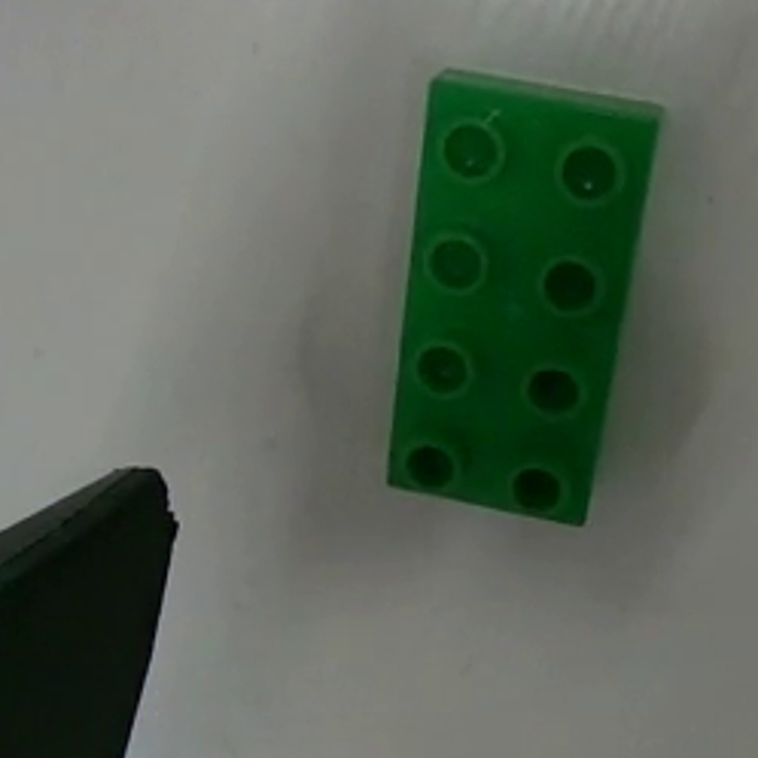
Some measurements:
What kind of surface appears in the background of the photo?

A plain, pale grey or off-white surface

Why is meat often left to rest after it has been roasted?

Resting helps the meat retain its juices when it is carved.

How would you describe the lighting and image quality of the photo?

The lighting is dim and the image is somewhat soft, with faint, diffuse shadows.

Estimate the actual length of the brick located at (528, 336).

Lengthwise, the brick located at (528, 336) comes in at around 0.063 meters.

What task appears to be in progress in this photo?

Possibly reaching for a green toy brick

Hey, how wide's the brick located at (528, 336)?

The brick located at (528, 336) measures 0.030 meters across.

